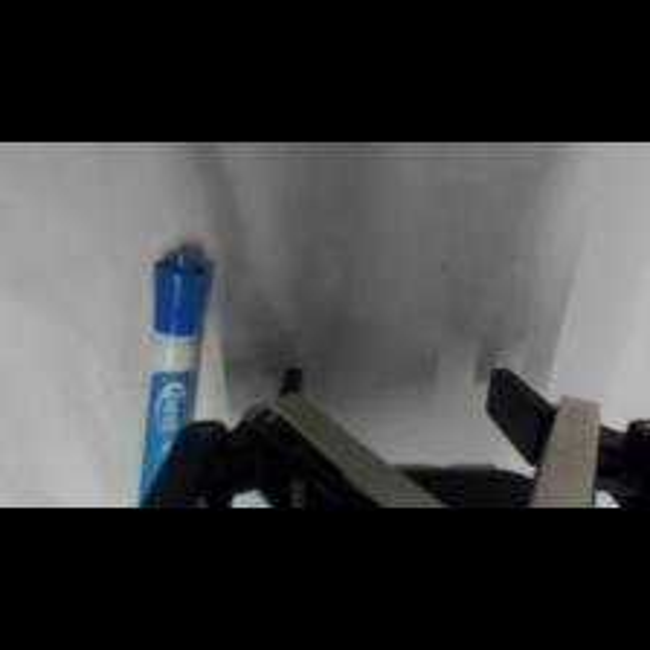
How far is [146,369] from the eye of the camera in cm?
14.0

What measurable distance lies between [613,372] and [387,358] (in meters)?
0.13

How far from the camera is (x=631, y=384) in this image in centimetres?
19.0

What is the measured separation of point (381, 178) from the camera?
5.18 inches

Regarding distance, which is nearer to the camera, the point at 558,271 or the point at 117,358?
the point at 117,358

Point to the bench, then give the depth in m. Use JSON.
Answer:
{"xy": [407, 248], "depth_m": 0.143}

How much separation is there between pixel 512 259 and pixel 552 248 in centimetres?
2.0

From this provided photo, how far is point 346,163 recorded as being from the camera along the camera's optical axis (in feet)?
0.42

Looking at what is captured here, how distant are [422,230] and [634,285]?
4.51 inches

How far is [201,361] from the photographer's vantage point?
0.471 ft

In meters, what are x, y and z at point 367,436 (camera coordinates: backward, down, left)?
(-0.171, 0.053, -0.020)

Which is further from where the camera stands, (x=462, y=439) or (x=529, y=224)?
(x=462, y=439)

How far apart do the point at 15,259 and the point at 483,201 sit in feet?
0.57

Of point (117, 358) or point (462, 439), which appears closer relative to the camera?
point (117, 358)

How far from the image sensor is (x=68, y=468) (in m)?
0.15

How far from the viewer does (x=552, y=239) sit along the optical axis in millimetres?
153

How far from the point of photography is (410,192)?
0.445 feet

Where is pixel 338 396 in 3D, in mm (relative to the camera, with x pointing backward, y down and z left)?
(-161, 31, -5)

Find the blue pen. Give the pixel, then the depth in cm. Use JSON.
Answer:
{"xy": [172, 381], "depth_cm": 12.1}
